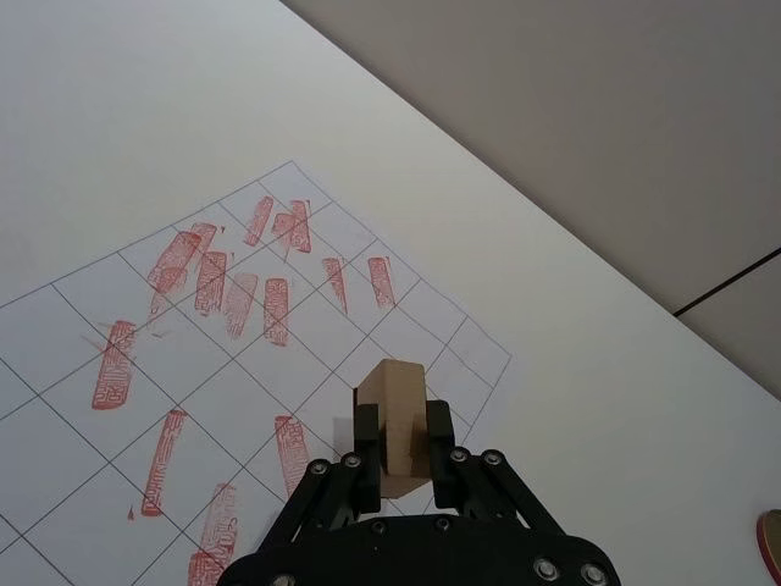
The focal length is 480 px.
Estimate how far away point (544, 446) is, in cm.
29.3
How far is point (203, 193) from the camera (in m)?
0.280
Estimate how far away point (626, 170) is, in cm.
40.3
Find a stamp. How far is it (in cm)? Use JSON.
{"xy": [175, 420], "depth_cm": 20.9}
